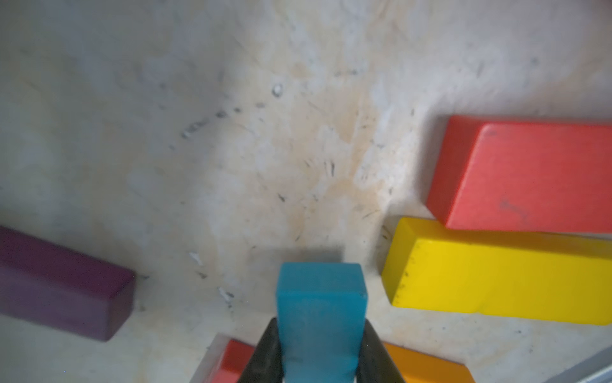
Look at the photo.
Let me know the depth of the spot at pixel (291, 108). Answer: approximately 6.2 cm
How far is it from the spot at pixel (429, 164) over to the spot at pixel (551, 283)? Answer: approximately 5.8 cm
So how far away from us is the spot at pixel (328, 87) in this picture? Answer: approximately 6.0 cm
